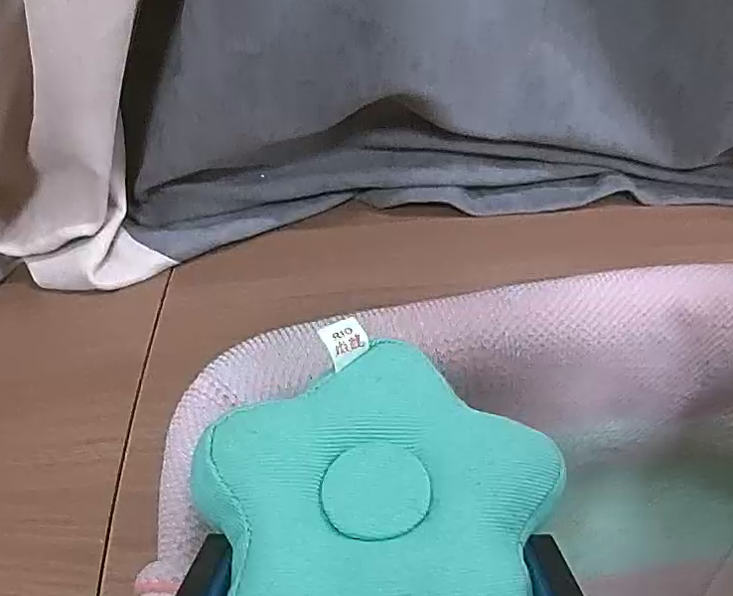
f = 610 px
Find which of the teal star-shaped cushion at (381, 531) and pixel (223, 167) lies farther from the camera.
Probably pixel (223, 167).
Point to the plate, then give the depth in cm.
I'd need a view that shows the plate, and this one doesn't.
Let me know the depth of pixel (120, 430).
It's about 29.9 cm away.
